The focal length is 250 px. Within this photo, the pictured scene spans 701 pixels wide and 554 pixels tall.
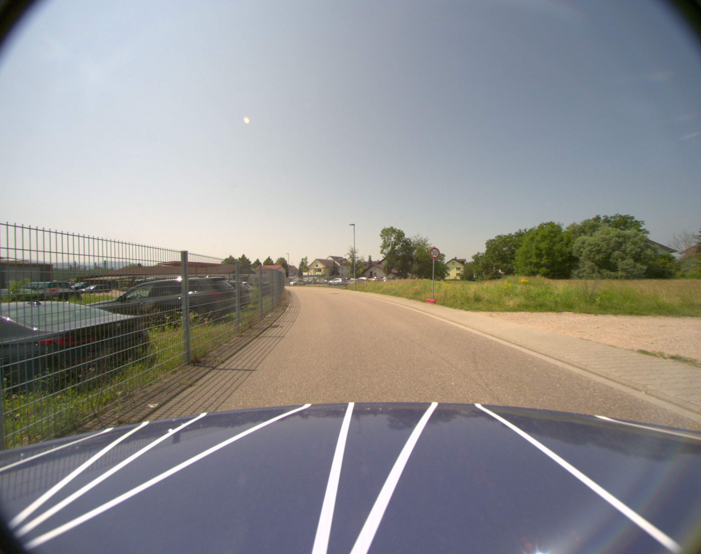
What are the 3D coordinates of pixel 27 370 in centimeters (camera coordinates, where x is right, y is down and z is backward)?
(-297, 83, -226)

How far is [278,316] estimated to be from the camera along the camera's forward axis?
1125 centimetres

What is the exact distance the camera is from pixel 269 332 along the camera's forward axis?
26.6ft

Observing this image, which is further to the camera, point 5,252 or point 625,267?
point 625,267

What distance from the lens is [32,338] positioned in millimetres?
2312

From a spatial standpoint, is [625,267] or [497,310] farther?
[625,267]

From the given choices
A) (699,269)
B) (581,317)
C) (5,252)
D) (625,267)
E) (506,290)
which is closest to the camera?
(5,252)

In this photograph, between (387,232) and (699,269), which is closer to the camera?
(699,269)

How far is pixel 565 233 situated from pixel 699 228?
70.2ft

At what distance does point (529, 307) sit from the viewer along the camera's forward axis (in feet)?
30.6

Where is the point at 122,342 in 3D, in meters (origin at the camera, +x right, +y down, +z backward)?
(-4.12, 1.13, -4.43)

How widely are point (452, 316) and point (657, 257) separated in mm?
58572

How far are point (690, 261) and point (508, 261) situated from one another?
82.5 feet

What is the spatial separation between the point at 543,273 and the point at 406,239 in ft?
115

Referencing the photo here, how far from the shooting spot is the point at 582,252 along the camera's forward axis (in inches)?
1619

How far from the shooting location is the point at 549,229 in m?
45.3

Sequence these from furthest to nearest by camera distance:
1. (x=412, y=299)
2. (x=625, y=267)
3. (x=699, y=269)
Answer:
(x=699, y=269), (x=625, y=267), (x=412, y=299)

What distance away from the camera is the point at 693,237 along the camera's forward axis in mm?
43604

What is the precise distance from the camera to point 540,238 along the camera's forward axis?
43.9m

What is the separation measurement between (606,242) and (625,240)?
7.39 ft

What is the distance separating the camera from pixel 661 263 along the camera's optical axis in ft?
133

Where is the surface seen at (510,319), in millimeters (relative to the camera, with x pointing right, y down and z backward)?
(5292, 1323, -8213)

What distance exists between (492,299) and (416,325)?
4.86 m
